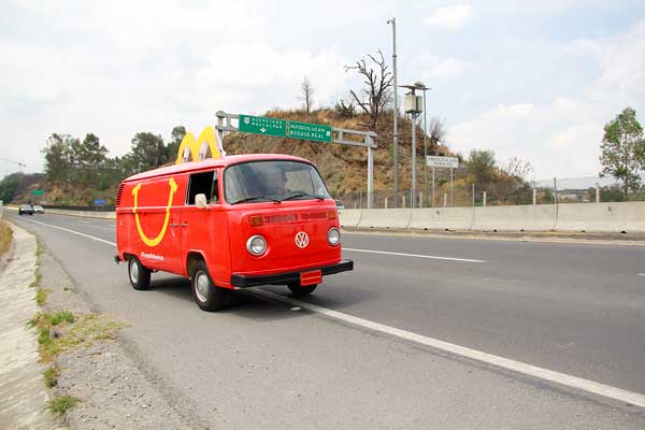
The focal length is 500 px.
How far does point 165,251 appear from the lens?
316 inches

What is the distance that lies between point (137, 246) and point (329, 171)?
127 ft

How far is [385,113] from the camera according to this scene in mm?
51594

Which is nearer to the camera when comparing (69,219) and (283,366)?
(283,366)

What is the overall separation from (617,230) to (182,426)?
48.5 ft

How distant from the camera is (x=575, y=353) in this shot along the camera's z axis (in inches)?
173

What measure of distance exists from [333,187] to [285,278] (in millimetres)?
39750

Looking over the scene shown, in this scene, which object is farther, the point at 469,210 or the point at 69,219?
the point at 69,219

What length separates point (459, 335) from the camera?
5.09m

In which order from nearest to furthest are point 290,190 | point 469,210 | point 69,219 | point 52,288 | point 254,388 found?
point 254,388
point 290,190
point 52,288
point 469,210
point 69,219

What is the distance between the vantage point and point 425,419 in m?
3.25

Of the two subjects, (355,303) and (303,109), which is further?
(303,109)

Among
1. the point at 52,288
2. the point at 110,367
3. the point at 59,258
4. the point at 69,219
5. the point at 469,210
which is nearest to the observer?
the point at 110,367

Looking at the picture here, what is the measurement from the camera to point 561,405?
3350mm

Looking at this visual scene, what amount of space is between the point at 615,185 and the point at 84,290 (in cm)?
1595

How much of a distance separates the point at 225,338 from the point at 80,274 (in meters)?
7.86

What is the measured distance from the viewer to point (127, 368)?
4641 millimetres

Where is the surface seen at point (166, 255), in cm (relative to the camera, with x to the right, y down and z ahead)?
(-251, 65, 798)

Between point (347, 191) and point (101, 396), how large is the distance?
40320mm

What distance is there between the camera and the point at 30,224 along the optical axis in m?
45.1

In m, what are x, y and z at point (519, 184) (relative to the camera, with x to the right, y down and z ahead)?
(8.17, -1.27, 20.62)

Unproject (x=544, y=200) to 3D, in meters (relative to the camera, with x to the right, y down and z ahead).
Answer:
(8.22, -0.54, 18.45)

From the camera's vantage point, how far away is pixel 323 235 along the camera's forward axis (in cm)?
673
